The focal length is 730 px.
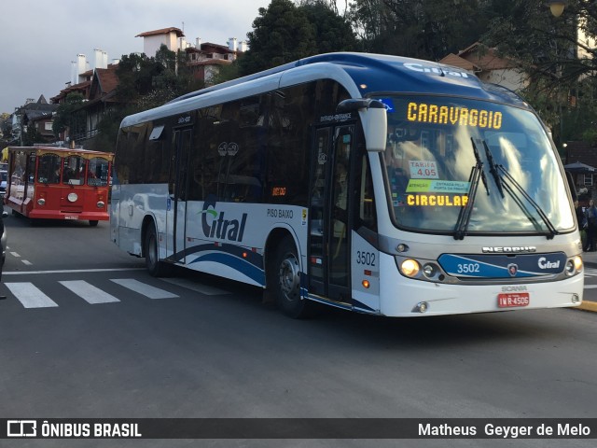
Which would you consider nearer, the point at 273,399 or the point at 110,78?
the point at 273,399

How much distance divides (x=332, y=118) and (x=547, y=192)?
8.58 feet

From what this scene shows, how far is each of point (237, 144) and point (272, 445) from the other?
6.74 metres

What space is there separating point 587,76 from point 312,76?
63.4ft

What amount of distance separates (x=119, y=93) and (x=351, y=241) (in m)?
50.8

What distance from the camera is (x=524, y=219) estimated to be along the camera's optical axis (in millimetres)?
8000

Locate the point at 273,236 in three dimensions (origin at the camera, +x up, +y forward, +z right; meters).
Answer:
(-0.17, 10.04, -0.34)

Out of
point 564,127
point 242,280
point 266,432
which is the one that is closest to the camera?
point 266,432

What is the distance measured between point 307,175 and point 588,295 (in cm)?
624

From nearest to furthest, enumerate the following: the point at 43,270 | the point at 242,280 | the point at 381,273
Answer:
the point at 381,273 → the point at 242,280 → the point at 43,270

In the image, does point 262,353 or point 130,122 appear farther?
point 130,122

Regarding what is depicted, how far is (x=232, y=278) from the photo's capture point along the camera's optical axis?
11281mm

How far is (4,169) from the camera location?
168 feet

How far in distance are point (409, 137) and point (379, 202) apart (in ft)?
2.67

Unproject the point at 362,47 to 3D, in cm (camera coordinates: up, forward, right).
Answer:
(1261, 5184, 456)

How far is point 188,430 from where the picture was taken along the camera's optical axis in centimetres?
534

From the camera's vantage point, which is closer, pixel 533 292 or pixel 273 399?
pixel 273 399

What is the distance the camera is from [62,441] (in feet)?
17.1

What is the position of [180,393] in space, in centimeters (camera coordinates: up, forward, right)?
(-147, 630, -102)

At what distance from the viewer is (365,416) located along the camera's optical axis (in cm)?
558

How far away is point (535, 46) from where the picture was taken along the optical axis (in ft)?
77.9

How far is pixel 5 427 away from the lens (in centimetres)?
552

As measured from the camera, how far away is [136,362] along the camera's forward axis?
7.45m
